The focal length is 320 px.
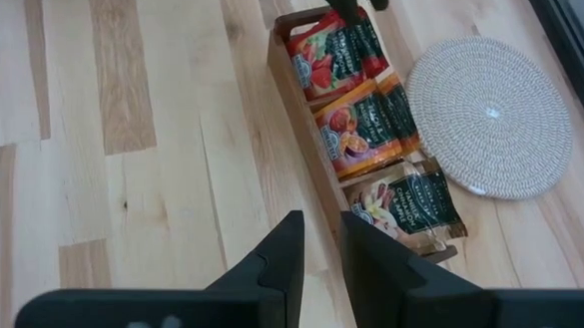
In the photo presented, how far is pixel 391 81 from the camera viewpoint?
0.278 metres

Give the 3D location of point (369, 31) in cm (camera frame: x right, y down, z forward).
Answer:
(6.9, -11.8, 28.9)

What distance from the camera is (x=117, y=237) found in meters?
0.277

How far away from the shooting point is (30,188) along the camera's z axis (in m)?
0.278

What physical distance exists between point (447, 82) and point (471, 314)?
1.230ft

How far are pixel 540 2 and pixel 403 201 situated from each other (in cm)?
37.2

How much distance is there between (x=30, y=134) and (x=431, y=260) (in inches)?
14.20

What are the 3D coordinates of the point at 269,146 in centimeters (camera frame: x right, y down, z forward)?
(-2.3, -1.8, 32.1)

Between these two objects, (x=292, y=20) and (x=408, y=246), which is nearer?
(x=408, y=246)

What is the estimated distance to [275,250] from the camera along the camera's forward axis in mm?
76

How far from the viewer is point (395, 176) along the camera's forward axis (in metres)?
0.261

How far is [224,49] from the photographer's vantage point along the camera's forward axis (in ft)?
1.129

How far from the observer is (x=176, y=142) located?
308mm

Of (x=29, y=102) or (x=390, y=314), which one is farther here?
(x=29, y=102)

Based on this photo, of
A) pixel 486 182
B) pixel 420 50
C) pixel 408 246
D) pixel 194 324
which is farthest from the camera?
pixel 420 50

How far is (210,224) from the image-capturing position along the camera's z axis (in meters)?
0.291

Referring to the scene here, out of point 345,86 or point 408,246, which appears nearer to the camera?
point 408,246

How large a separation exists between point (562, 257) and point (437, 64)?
0.241m

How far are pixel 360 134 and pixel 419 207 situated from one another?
7.6cm

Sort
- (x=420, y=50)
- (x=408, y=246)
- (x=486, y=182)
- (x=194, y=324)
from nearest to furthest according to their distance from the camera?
(x=194, y=324) → (x=408, y=246) → (x=486, y=182) → (x=420, y=50)

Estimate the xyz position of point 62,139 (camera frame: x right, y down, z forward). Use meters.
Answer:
(-0.210, -0.023, 0.294)

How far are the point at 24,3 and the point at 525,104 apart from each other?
0.548 meters

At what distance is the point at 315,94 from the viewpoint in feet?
0.990
